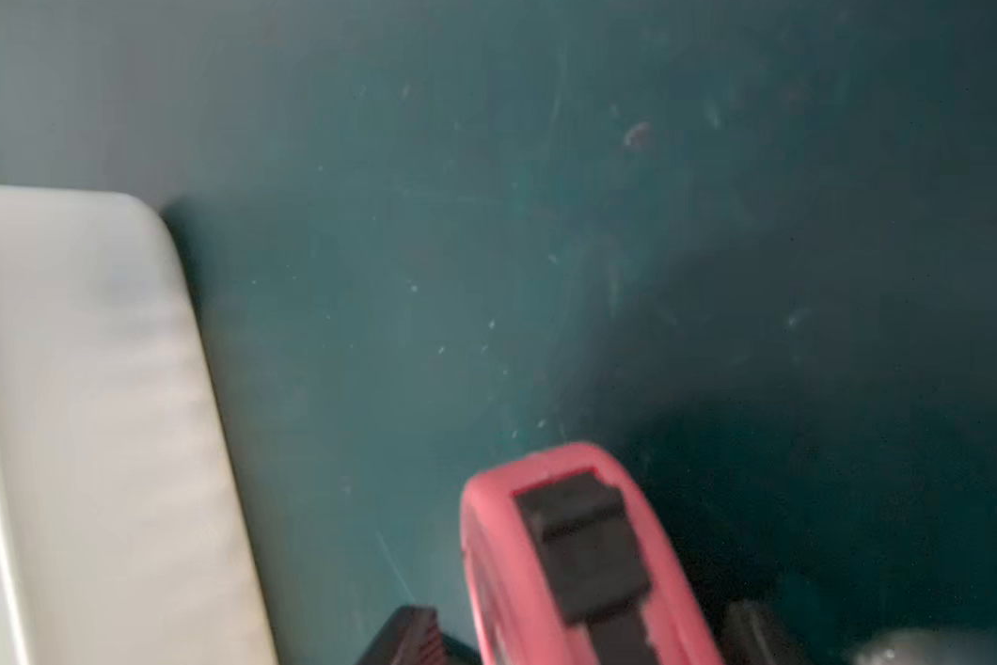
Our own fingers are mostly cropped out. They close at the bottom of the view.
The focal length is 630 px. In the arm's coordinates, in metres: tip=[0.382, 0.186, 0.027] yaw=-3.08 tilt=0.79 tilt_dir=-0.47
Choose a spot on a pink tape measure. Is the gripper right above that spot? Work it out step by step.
Pink tape measure: at (608, 657)
Spot straight below the gripper: (663, 601)
Error right in the picture: about 0.016 m (measured in the arm's xy plane; from this camera angle, the point appears left of the landing spot)
Error up in the picture: about 0.017 m (measured in the arm's xy plane; from this camera angle, the point appears below the landing spot)
Picture right, in the arm's axes = (cos(yaw), sin(yaw)) = (cos(-3.08), sin(-3.08)) = (-0.998, -0.062)
Picture up, in the arm's axes = (-sin(yaw), cos(yaw)) = (0.062, -0.998)
Move = error right * picture right + error up * picture up = 0.016 * (-0.998, -0.062) + 0.017 * (0.062, -0.998) = (-0.015, -0.018) m
Target = tip + move = (0.382, 0.186) + (-0.015, -0.018) = (0.367, 0.168) m
Distance to move = sqrt((-0.015)^2 + (-0.018)^2) = 0.023 m
Lined up (within 0.02 m)? 0.023 >= 0.02, so no
